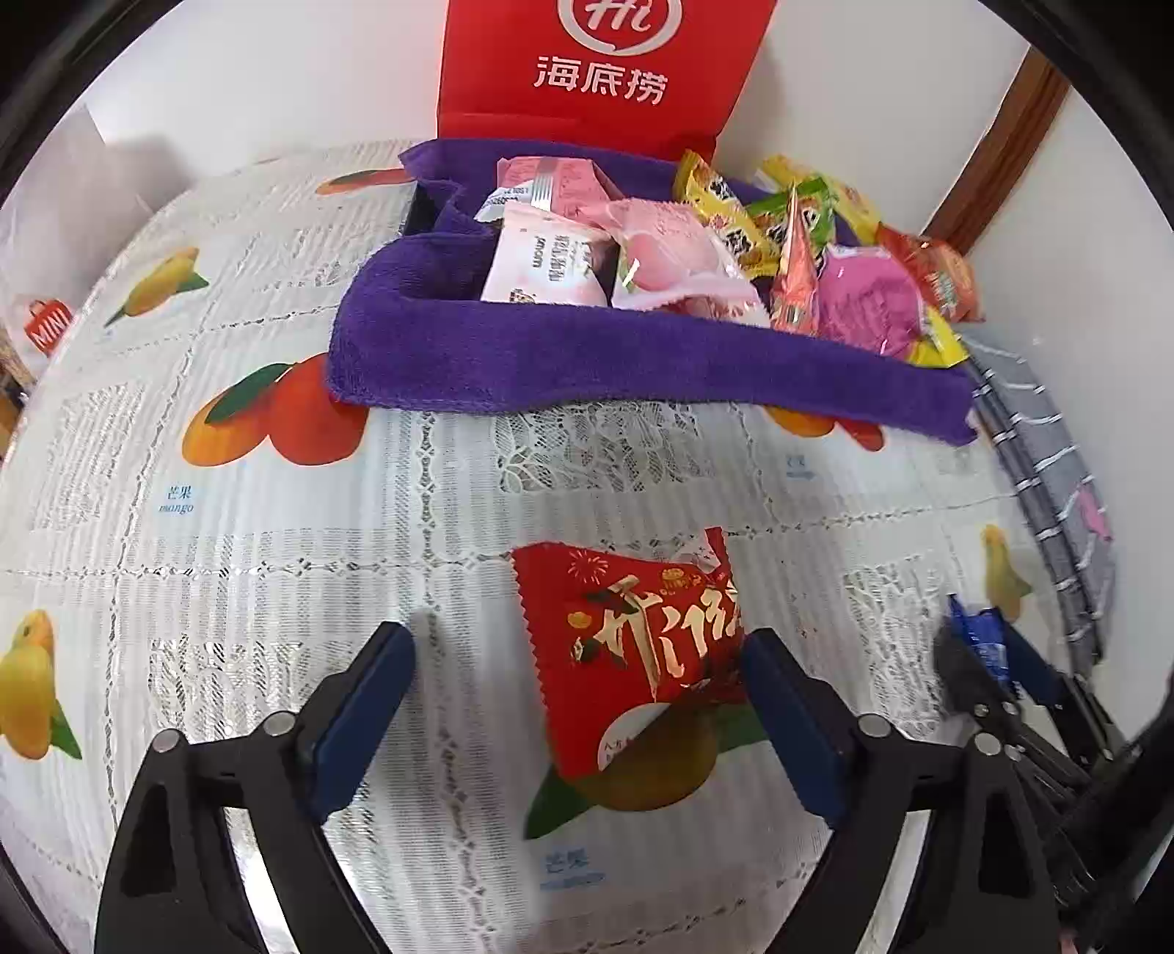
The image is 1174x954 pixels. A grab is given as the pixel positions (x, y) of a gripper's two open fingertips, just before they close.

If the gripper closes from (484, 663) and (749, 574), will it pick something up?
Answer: Yes

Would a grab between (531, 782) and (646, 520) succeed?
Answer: No

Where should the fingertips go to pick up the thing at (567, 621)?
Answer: [[489, 672], [752, 626]]

